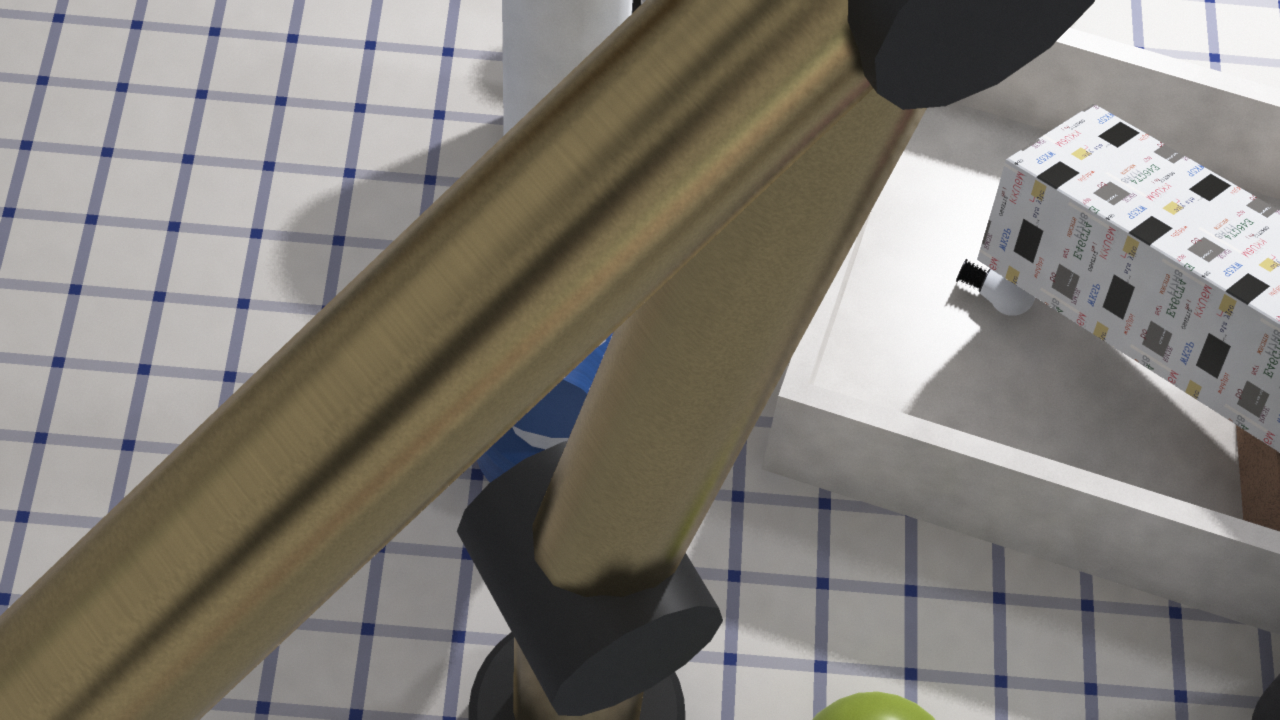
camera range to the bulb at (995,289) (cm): 108.7
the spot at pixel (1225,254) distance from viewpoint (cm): 97.5
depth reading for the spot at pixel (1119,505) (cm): 97.0
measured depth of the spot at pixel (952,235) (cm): 112.3
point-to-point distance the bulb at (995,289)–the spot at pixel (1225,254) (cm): 14.2
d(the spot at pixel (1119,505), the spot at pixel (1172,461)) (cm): 10.5
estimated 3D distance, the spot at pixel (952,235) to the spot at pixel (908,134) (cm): 53.4
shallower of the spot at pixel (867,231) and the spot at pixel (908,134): spot at pixel (908,134)
